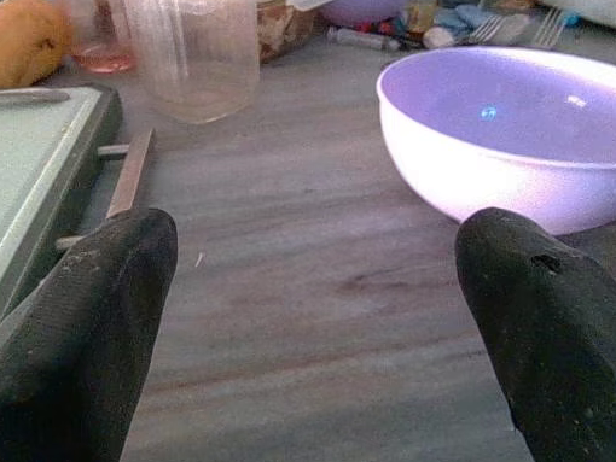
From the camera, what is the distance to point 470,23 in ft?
1.757

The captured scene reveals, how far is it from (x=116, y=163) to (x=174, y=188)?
0.042 metres

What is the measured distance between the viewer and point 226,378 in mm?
178

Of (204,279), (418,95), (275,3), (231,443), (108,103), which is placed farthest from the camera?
(275,3)

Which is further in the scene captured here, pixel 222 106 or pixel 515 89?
pixel 222 106

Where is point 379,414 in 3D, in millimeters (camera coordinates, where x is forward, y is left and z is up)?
(168, -24, -61)

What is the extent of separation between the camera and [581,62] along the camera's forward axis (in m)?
0.269

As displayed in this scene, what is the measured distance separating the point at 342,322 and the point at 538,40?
44.8 cm

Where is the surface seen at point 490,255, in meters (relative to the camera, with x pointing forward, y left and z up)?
(0.088, -0.032, -0.004)

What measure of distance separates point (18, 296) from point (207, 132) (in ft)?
0.598

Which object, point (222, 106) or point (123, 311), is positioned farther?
point (222, 106)

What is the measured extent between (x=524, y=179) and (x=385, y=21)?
0.385 metres

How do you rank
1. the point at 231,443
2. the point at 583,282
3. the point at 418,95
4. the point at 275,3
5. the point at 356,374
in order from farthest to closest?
the point at 275,3 > the point at 418,95 > the point at 356,374 > the point at 231,443 > the point at 583,282

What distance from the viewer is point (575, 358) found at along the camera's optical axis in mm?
65

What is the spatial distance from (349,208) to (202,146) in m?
0.116

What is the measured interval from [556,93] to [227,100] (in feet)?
0.693

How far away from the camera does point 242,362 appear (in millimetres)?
183

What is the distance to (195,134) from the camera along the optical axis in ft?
1.084

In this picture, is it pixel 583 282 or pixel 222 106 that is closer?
pixel 583 282

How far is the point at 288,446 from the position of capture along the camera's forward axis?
158 millimetres

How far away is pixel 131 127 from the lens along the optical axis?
33.9 centimetres

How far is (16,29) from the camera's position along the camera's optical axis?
1.227ft

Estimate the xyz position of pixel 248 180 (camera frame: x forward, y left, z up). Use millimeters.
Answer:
(284, 35, 30)
